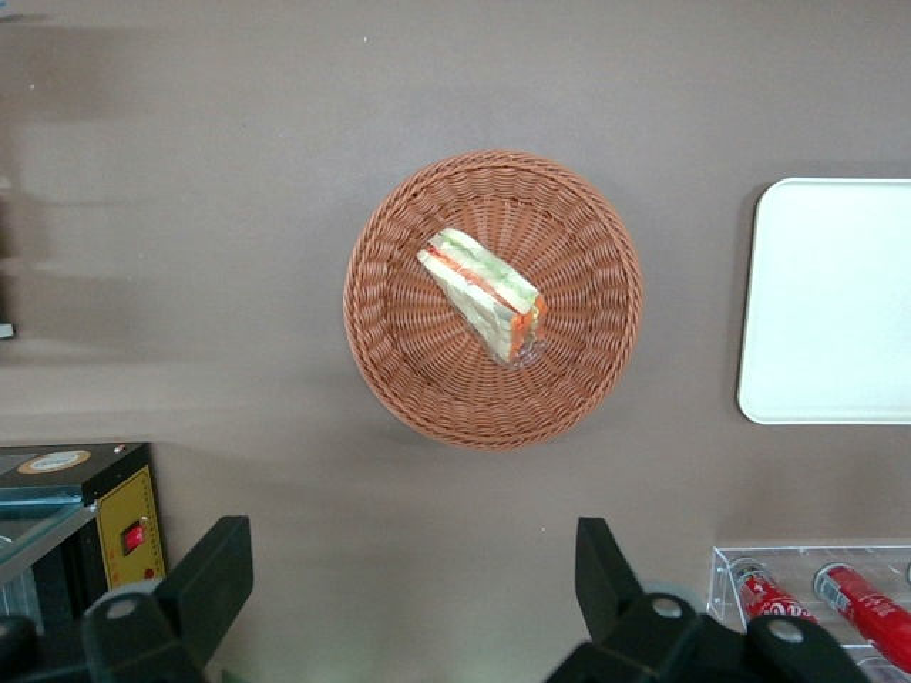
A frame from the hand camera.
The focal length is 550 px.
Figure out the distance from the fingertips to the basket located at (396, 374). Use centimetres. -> about 41.4 cm
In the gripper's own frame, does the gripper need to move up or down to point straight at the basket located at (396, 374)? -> down
